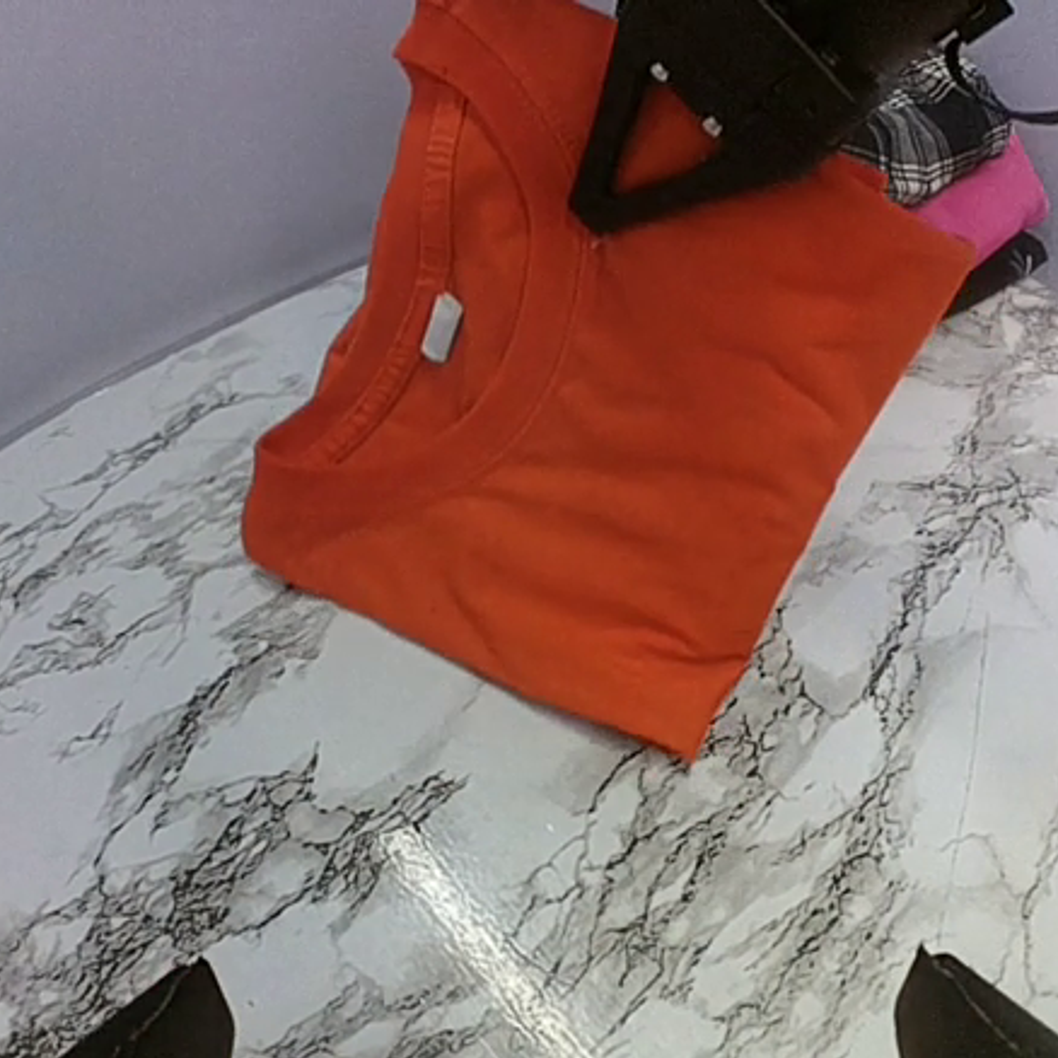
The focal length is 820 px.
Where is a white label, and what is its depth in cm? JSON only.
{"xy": [448, 315], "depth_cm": 26.9}
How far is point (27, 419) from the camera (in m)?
0.401
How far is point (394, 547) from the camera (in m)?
0.313
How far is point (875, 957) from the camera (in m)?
0.250
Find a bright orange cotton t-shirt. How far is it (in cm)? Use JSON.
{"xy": [576, 506], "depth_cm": 28.0}
